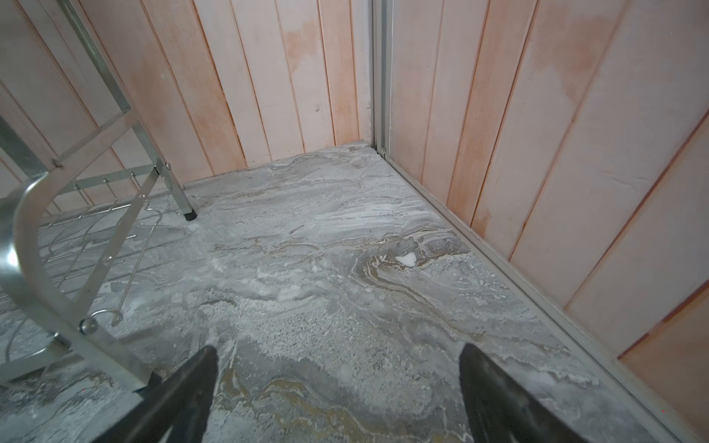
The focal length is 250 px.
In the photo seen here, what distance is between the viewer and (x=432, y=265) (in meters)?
0.268

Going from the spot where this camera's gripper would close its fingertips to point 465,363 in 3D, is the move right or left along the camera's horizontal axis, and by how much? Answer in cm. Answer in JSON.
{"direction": "right", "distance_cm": 4.5}

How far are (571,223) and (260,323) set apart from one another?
29.6 cm

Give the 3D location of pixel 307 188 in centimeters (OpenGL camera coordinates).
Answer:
(-5.5, 4.7, -41.7)

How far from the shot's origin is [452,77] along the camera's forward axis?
31.8 cm

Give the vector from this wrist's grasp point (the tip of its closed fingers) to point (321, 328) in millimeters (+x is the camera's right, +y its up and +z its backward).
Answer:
(-18, -44, -133)

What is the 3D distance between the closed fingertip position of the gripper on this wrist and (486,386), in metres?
0.049

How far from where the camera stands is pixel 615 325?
0.200 meters

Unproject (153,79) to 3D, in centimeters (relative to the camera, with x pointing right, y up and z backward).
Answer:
(-29.4, 20.5, -39.0)

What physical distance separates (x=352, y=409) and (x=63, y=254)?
0.453m

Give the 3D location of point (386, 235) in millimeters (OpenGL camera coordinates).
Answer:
(58, -20, -312)

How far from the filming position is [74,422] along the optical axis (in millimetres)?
193

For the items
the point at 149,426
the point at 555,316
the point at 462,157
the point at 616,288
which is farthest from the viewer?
the point at 462,157

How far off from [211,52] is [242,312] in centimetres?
37.7

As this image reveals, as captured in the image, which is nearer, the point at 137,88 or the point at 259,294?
the point at 259,294

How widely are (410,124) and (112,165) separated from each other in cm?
52.7

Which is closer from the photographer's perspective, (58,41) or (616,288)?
(616,288)

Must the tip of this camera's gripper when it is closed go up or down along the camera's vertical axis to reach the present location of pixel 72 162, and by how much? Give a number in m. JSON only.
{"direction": "up", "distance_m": 0.089}

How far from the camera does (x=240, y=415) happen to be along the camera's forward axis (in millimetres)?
184

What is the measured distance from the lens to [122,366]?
0.591 feet

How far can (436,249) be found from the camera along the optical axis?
11.20 inches

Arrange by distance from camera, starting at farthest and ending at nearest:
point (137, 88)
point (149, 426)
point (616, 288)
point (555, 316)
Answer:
1. point (137, 88)
2. point (555, 316)
3. point (616, 288)
4. point (149, 426)

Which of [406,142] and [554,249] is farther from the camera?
[406,142]

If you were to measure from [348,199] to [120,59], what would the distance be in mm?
393

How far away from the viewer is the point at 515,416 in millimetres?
67

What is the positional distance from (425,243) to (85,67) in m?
0.537

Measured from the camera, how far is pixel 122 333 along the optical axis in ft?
0.812
